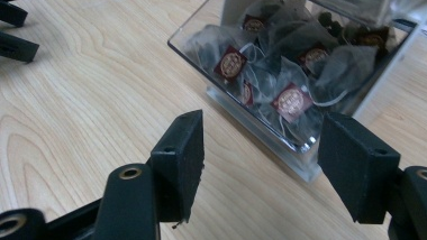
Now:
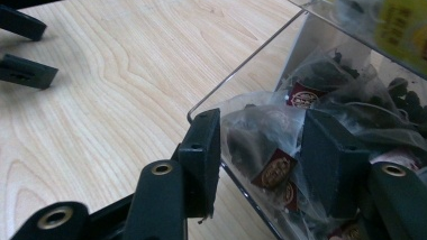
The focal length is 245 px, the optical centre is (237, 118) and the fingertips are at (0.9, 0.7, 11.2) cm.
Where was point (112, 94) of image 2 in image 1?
[89, 64]
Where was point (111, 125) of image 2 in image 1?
[88, 86]
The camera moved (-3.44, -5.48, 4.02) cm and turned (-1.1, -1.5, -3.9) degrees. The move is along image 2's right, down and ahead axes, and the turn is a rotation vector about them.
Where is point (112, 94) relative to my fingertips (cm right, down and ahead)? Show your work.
Same point in image 1: (89, 64)
Lens distortion: small
Corrected for the turn = (89, 64) rotated by (1.1, 1.5, 3.9) degrees = (101, 50)
Shift in y = 50 - 94 = -44 px
Pixels from centre = 50 - 118 = -68 px
Depth = (focal length × move down - pixels from centre × move ahead) / shift = (245 × (-5.48) - (-68) × 4.02) / (-44) = (-1342.6 - (-273.36)) / (-44) = -1069.24 / (-44) = 24.3 cm
Right of the camera = (x - centre x) × depth / focal length = (112 - 237) × 24.3 / 245 = -12.4 cm
Down from the camera = (y - centre y) × depth / focal length = (94 - 118) × 24.3 / 245 = -2.4 cm
From the fingertips = (right, down, depth) - fingertips = (-12.4, -2.4, 24.3) - (0.9, 0.7, 11.2) = (-13.3, -3.1, 13.1) cm
Between the fingers? no
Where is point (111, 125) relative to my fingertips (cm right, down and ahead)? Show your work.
Same point in image 1: (88, 86)
Lens distortion: small
Corrected for the turn = (88, 86) rotated by (1.1, 1.5, 3.9) degrees = (99, 72)
Shift in y = 72 - 125 = -53 px
Pixels from centre = 72 - 118 = -46 px
Depth = (focal length × move down - pixels from centre × move ahead) / shift = (245 × (-5.48) - (-46) × 4.02) / (-53) = (-1342.6 - (-184.92)) / (-53) = -1157.68 / (-53) = 21.8 cm
Right of the camera = (x - centre x) × depth / focal length = (111 - 237) × 21.8 / 245 = -11.2 cm
Down from the camera = (y - centre y) × depth / focal length = (125 - 118) × 21.8 / 245 = 0.6 cm
From the fingertips = (right, down, depth) - fingertips = (-11.2, 0.6, 21.8) - (0.9, 0.7, 11.2) = (-12.1, -0.1, 10.6) cm
Between the fingers? no
